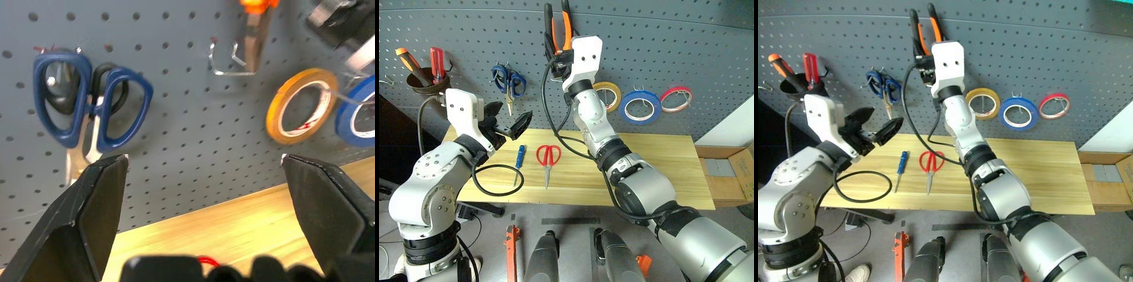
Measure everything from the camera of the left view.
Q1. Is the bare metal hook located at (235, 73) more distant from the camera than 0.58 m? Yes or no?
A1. No.

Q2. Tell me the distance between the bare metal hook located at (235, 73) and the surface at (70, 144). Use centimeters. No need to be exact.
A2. 18 cm.

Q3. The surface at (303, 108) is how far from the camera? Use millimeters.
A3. 325 mm.

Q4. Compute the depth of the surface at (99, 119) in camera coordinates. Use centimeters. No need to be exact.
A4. 19 cm.

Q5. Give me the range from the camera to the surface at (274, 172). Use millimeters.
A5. 410 mm.

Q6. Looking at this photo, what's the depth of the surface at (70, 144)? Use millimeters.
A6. 192 mm.

